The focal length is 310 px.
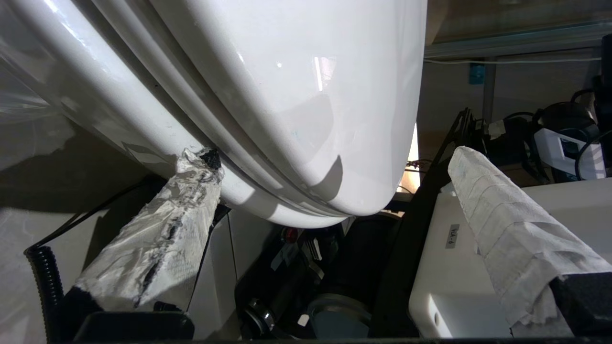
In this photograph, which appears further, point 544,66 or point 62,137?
point 544,66

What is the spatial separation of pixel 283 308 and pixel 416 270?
0.29 metres

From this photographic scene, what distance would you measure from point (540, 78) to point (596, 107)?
0.67 meters

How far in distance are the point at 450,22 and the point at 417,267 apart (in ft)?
3.71

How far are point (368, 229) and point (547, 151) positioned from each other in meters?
0.34

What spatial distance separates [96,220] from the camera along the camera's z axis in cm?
48.3

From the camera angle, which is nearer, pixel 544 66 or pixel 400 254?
pixel 400 254

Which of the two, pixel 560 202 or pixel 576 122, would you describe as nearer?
pixel 560 202

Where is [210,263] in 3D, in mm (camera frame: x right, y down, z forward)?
(-113, 102, 362)

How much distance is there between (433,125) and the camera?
1290 mm

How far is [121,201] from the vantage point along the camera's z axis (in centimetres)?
51.0

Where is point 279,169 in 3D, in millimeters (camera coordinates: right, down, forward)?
(-13, -3, 142)

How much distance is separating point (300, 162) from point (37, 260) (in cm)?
47.7

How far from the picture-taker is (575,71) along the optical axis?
100.5 cm

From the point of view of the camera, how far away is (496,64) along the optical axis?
110.7cm

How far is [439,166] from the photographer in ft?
1.61

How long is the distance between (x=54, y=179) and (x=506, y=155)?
2.379 feet

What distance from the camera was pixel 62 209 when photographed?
0.45 m

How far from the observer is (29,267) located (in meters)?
0.42

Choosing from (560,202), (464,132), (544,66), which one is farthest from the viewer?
(544,66)

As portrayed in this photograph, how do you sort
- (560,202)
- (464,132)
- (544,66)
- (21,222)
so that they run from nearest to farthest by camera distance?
(560,202) < (21,222) < (464,132) < (544,66)

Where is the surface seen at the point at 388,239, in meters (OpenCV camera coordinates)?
(0.120, 0.093, 0.457)

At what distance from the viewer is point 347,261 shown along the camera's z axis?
1.470ft
